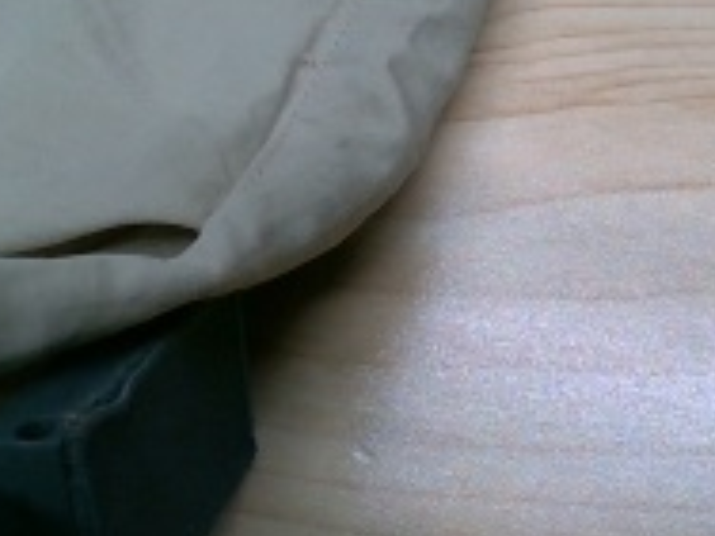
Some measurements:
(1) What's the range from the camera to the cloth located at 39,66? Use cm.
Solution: Roughly 12.4 cm.
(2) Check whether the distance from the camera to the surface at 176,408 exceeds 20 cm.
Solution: No.
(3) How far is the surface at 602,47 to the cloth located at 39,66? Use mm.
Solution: Roughly 83 mm.
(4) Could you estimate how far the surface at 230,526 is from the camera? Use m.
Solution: Roughly 0.102 m.
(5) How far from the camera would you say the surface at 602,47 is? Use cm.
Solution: Roughly 12.9 cm.
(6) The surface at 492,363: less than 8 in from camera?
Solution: Yes.
